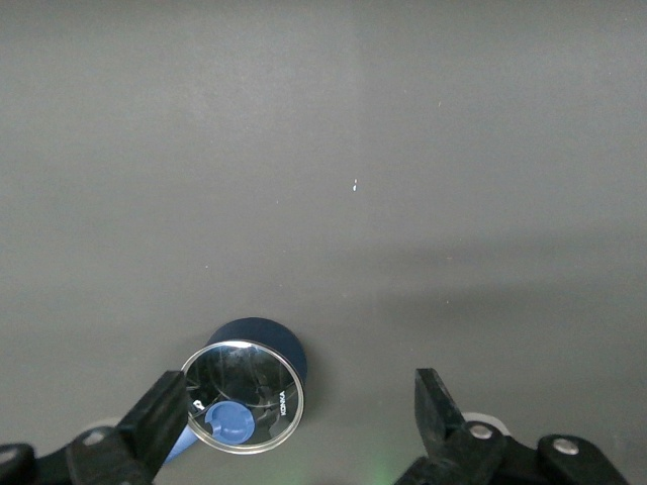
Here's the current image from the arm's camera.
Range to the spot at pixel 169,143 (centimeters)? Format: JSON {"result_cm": 52.2}
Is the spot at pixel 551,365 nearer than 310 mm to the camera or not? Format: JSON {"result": false}
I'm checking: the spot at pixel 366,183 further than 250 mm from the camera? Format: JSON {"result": true}
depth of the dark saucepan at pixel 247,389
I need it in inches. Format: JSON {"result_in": 19.8}
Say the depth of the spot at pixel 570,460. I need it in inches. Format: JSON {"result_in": 3.6}
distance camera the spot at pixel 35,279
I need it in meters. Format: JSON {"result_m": 0.579}
